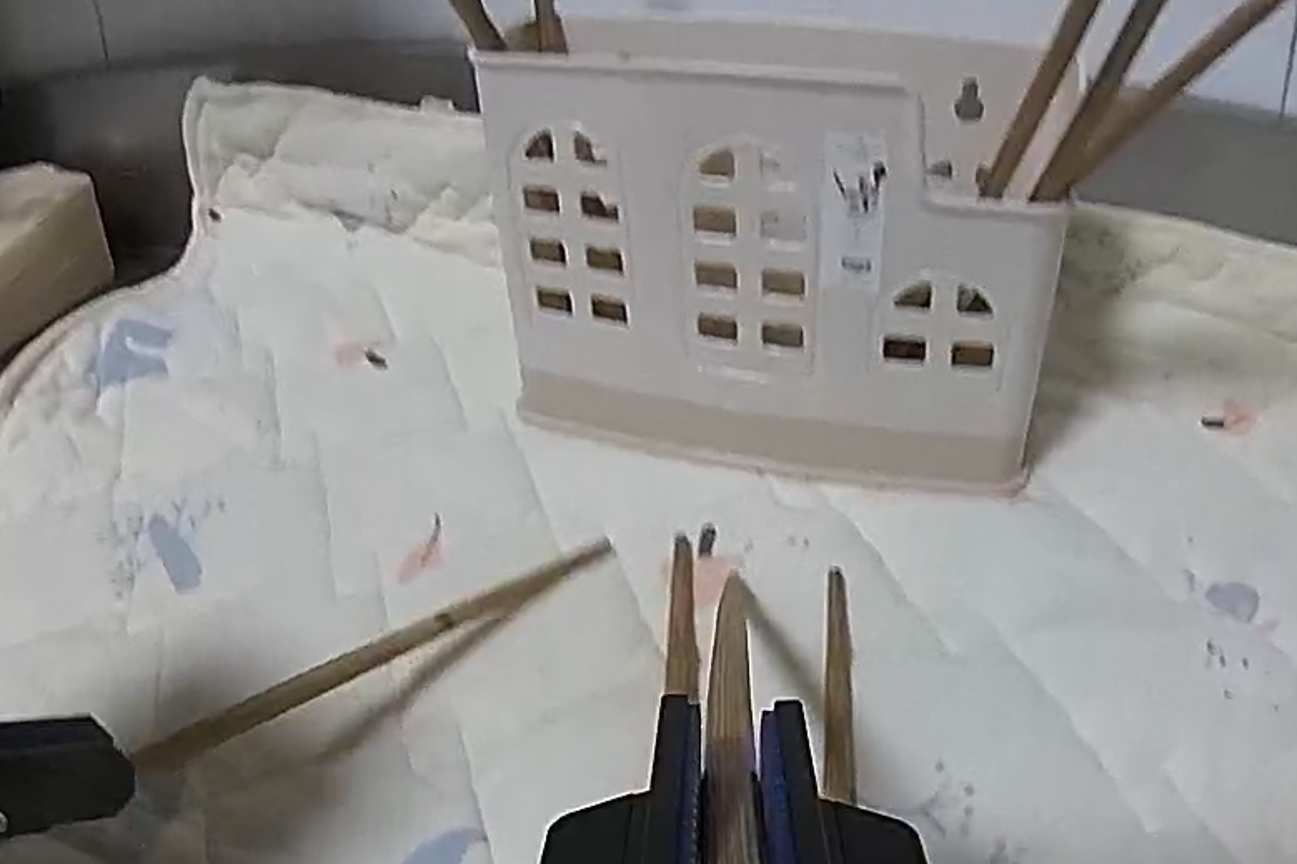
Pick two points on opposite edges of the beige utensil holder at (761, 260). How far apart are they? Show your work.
Real span ≈ 15.6 cm
Opposite edges: (737, 461), (781, 24)
Span in pixels = √((781 - 737)² + (461 - 24)²) = 439 px
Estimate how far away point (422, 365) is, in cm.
42.3
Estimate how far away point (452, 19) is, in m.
0.46
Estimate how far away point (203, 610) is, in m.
0.31
